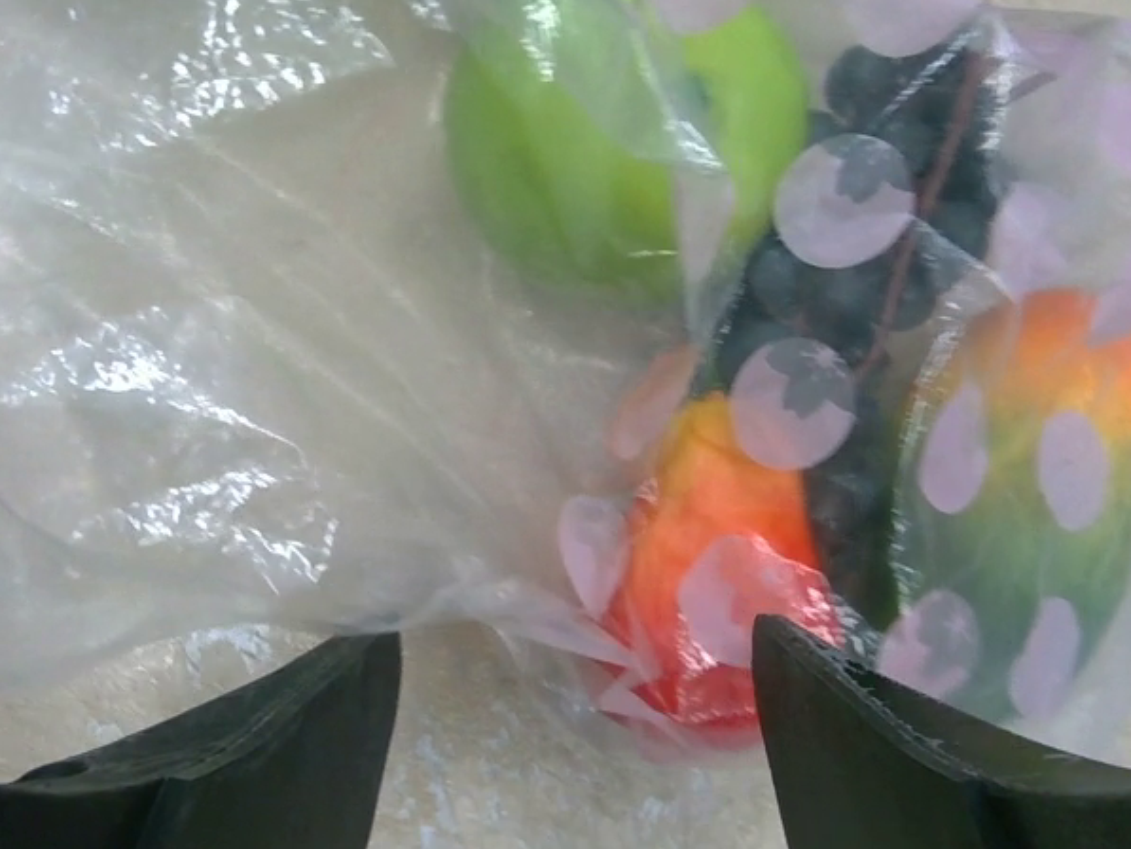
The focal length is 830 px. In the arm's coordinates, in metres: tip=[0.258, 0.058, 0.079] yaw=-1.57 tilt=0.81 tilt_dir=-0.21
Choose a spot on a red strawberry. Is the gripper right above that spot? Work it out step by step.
Red strawberry: at (707, 569)
Going straight down, the gripper lands at: (549, 608)
Error right in the image ~ 0.028 m
Error up in the image ~ 0.009 m
Image right, in the arm's axes = (cos(yaw), sin(yaw)) = (cos(-1.57), sin(-1.57)) = (0.001, -1.000)
Image up, in the arm's axes = (-sin(yaw), cos(yaw)) = (1.000, 0.001)
Move = error right * image right + error up * image up = 0.028 * (0.001, -1.000) + 0.009 * (1.000, 0.001) = (0.009, -0.028) m
New position = tip + move = (0.258, 0.058) + (0.009, -0.028) = (0.267, 0.030) m
Distance to move = sqrt(0.009**2 + (-0.028)**2) = 0.029 m
Lined up (within 0.02 m)? 0.029 >= 0.02, so no
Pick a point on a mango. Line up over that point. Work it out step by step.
Mango: at (1058, 474)
Going straight down, the gripper lands at: (549, 608)
Error right in the image ~ 0.103 m
Error up in the image ~ 0.027 m
Image right, in the arm's axes = (cos(yaw), sin(yaw)) = (cos(-1.57), sin(-1.57)) = (0.001, -1.000)
Image up, in the arm's axes = (-sin(yaw), cos(yaw)) = (1.000, 0.001)
Move = error right * image right + error up * image up = 0.103 * (0.001, -1.000) + 0.027 * (1.000, 0.001) = (0.027, -0.103) m
New position = tip + move = (0.258, 0.058) + (0.027, -0.103) = (0.285, -0.045) m
Distance to move = sqrt(0.027**2 + (-0.103)**2) = 0.106 m
Lined up before moving (within 0.02 m)? 0.106 >= 0.02, so no
